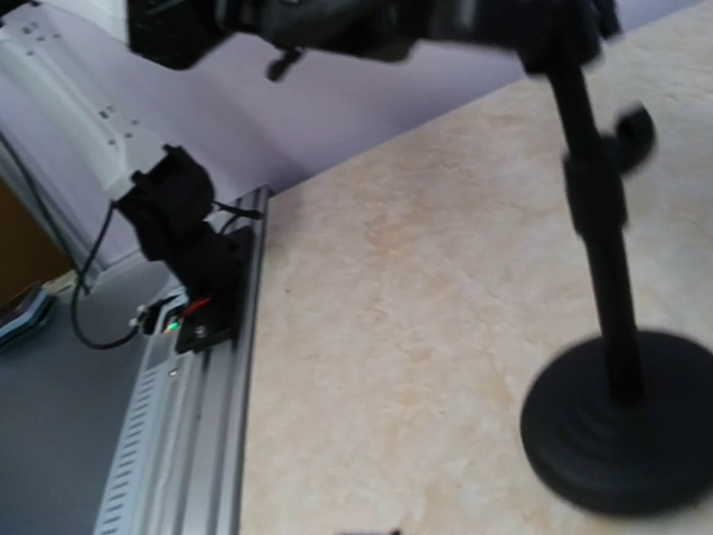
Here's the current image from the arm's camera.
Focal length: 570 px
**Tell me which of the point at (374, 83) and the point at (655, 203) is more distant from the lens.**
Looks like the point at (374, 83).

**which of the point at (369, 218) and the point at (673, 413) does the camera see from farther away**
Farther: the point at (369, 218)

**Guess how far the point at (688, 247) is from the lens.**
0.352 m.

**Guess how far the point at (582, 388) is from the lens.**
0.282 m.

